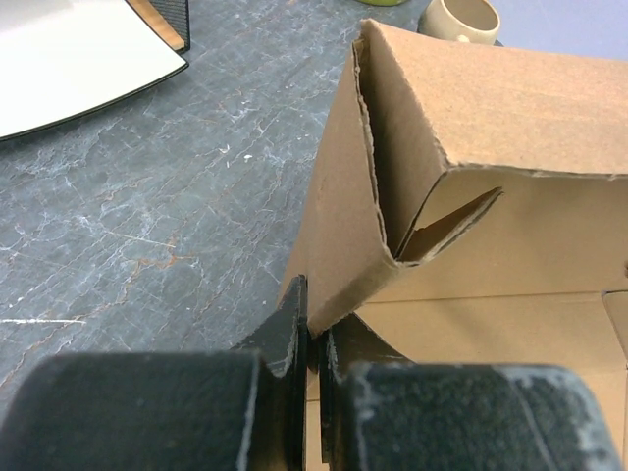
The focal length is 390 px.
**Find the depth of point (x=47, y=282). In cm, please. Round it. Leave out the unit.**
30

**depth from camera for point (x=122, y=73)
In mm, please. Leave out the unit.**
365

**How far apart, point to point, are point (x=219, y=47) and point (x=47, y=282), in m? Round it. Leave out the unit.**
0.32

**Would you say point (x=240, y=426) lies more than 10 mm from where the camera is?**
yes

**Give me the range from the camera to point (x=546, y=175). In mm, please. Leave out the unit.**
67

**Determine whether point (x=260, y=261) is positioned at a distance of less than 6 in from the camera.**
no

